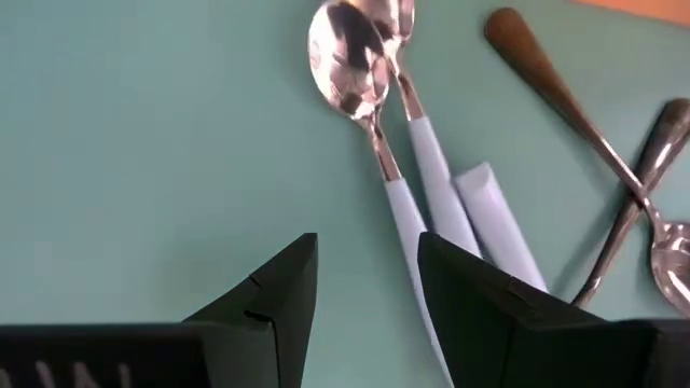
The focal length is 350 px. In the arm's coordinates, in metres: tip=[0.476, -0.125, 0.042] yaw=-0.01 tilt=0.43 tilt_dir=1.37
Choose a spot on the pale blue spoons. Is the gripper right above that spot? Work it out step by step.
Pale blue spoons: pixel (403, 208)
Spot straight below the gripper: (360, 243)
Gap right in the picture ~ 0.017 m
Gap up in the picture ~ 0.014 m
Picture right, in the arm's axes = (cos(yaw), sin(yaw)) = (cos(-0.01), sin(-0.01)) = (1.000, -0.010)
Picture up, in the arm's axes = (-sin(yaw), cos(yaw)) = (0.010, 1.000)
Move = gap right * picture right + gap up * picture up = 0.017 * (1.000, -0.010) + 0.014 * (0.010, 1.000) = (0.017, 0.014) m
Goal = tip + move = (0.476, -0.125) + (0.017, 0.014) = (0.493, -0.111) m
Distance to move = sqrt(0.017**2 + 0.014**2) = 0.022 m
Lined up (within 0.02 m)? 0.022 >= 0.02, so no
